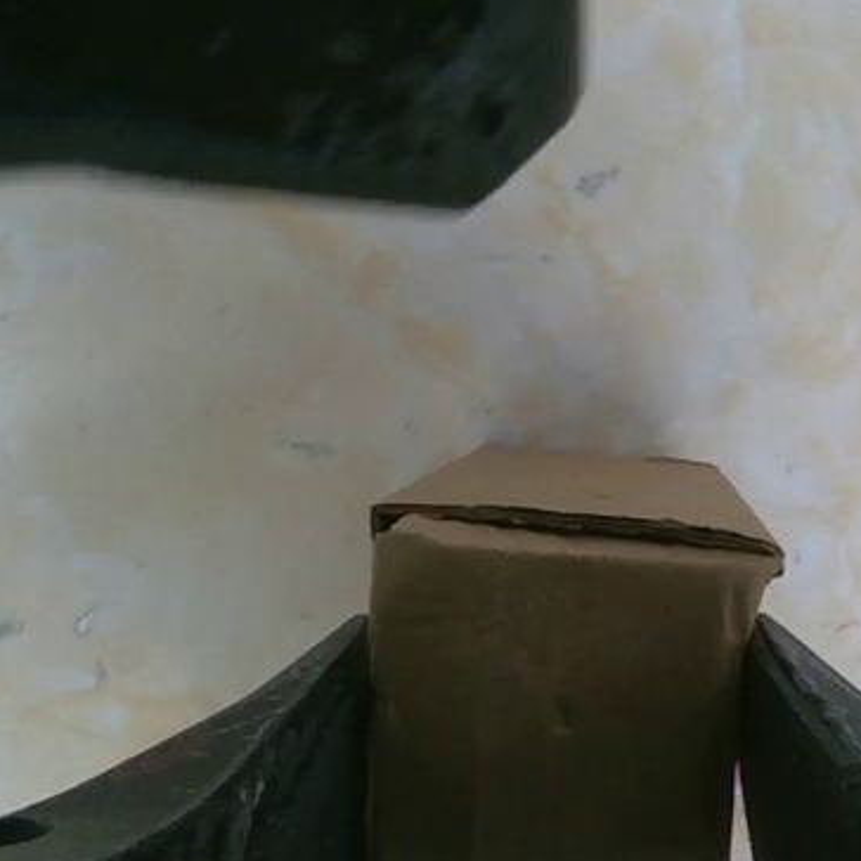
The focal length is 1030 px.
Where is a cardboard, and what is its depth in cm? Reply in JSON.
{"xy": [573, 568], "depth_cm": 12.3}
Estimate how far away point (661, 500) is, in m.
0.153
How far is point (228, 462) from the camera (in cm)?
19.5
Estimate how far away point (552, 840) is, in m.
0.126
